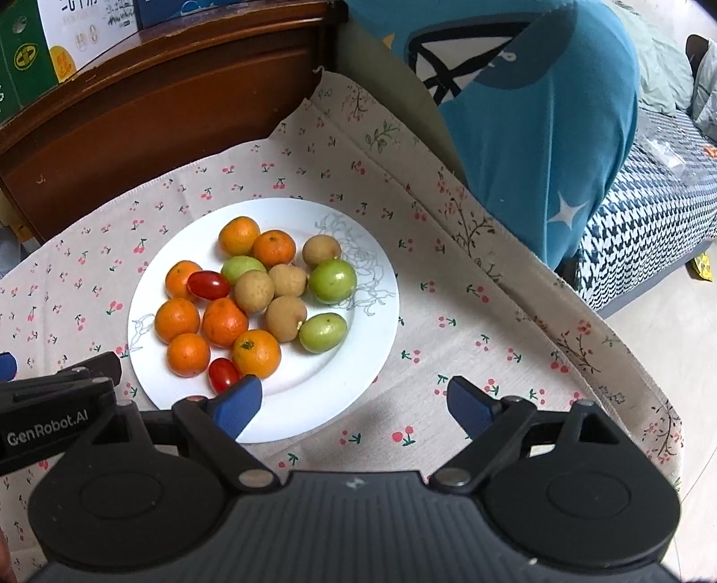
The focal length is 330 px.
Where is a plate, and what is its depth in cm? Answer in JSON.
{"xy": [309, 389], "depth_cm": 19.9}
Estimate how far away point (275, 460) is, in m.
0.181
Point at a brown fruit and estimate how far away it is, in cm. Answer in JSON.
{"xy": [285, 316], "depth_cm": 20.7}
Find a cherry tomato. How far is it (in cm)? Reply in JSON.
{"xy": [210, 286], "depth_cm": 21.4}
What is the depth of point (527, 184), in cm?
15.4
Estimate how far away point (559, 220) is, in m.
0.161
